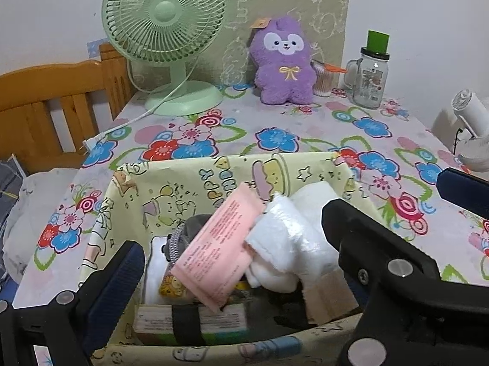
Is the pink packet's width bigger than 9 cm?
No
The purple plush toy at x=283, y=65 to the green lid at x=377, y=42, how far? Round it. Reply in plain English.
From the purple plush toy to the green lid it is 23 cm.
